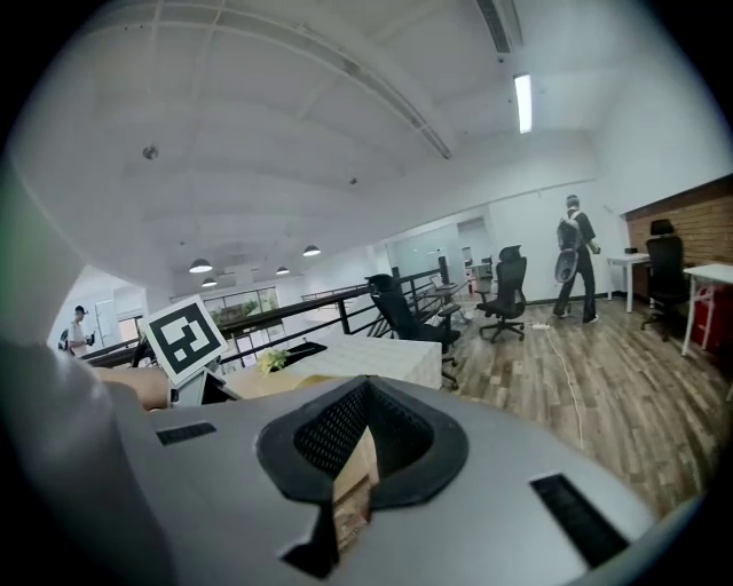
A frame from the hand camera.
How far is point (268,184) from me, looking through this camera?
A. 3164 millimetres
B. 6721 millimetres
A
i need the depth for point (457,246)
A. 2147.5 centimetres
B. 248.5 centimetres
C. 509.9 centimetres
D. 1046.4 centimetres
C
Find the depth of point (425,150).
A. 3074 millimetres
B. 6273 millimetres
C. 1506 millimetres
A
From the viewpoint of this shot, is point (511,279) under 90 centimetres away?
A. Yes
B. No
B
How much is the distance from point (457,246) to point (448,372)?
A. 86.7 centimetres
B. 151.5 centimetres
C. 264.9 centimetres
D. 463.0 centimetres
D
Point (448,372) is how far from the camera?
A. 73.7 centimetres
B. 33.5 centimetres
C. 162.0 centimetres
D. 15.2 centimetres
C
